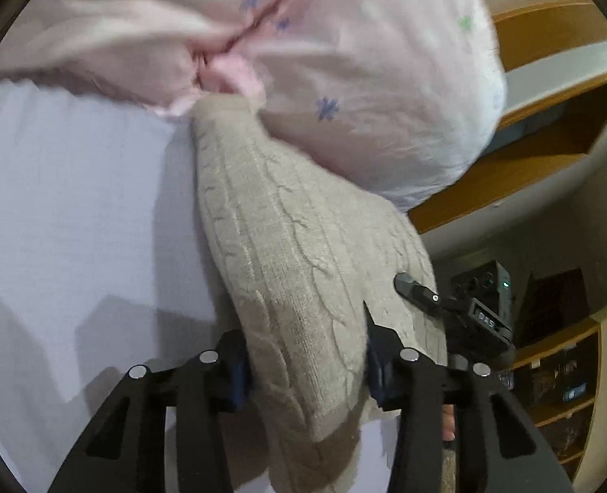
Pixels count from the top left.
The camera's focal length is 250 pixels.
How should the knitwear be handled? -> Grip it gently to avoid snagging.
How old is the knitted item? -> Can't tell from the photo.
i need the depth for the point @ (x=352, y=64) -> ~17.0 cm
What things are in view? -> A beige cable-knit item, black gripper fingers, a pale sheet, pinkish-white patterned bedding, another gripper-like device and wooden shelving.
